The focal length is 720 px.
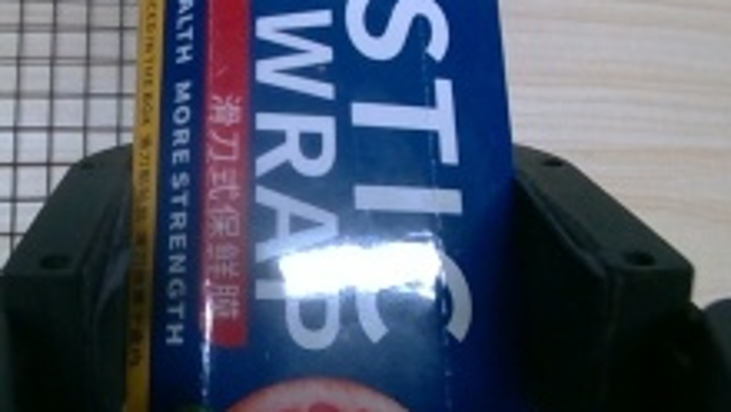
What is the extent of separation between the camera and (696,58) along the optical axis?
0.331 metres

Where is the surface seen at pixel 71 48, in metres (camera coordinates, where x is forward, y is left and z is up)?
(0.256, 0.111, 0.060)

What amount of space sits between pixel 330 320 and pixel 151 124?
0.032m

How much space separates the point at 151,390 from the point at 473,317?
0.038 metres

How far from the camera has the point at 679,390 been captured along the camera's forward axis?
78 millimetres

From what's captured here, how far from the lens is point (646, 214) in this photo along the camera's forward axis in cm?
31.8

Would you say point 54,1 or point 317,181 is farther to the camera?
point 54,1

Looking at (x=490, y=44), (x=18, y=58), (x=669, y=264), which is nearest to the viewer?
(x=669, y=264)

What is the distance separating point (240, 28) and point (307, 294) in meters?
0.033

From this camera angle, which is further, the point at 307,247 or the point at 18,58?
the point at 18,58

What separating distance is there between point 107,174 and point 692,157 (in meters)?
0.292

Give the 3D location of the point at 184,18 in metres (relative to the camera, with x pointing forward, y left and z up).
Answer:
(0.086, 0.023, 0.023)

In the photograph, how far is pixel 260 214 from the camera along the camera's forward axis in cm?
8.3

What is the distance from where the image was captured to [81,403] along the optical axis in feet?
0.233

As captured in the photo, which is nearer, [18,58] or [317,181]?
[317,181]

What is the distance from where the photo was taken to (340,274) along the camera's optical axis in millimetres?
85

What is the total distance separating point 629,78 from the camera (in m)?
0.322

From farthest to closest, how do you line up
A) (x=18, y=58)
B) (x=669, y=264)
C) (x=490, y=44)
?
(x=18, y=58) > (x=490, y=44) > (x=669, y=264)

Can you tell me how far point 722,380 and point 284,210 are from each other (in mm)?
45

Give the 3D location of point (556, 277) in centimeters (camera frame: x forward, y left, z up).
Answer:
(8.5, -2.0, -0.8)

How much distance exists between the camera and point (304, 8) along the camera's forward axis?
0.298 feet

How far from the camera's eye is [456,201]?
9.2 centimetres
